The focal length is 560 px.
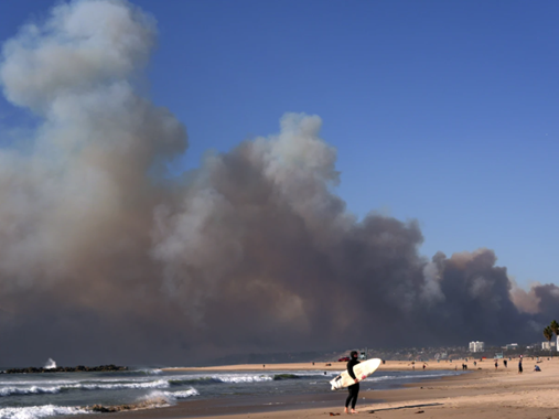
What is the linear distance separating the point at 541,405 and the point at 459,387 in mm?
27493

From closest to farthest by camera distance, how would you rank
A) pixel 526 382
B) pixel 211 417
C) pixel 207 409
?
1. pixel 211 417
2. pixel 207 409
3. pixel 526 382

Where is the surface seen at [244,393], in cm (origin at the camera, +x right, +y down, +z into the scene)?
(-346, 1800, 5501)

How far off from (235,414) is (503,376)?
53.8m

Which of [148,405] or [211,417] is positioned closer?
[211,417]

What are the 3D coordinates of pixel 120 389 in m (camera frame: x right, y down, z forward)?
(-19.67, 22.35, 69.61)

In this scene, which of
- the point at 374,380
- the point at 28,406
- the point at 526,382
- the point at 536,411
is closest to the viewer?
the point at 536,411

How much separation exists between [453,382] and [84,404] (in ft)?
132

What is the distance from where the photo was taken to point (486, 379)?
6536 centimetres

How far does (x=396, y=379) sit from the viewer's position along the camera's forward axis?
78.0 meters

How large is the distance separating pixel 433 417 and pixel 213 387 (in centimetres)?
5143

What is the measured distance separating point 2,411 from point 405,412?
27.4 meters

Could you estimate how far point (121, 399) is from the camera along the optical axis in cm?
4885

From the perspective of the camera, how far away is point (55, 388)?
71641 millimetres

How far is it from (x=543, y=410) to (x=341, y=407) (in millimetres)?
14103

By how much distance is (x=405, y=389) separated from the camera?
50.7 m

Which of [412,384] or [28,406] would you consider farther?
[412,384]

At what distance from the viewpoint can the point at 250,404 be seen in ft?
132

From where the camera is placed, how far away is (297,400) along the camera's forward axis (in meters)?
42.4

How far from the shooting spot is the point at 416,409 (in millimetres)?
25433

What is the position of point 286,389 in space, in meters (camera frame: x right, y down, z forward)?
(0.69, 18.91, 58.84)

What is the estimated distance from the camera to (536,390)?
35.0m

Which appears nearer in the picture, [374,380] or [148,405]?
[148,405]
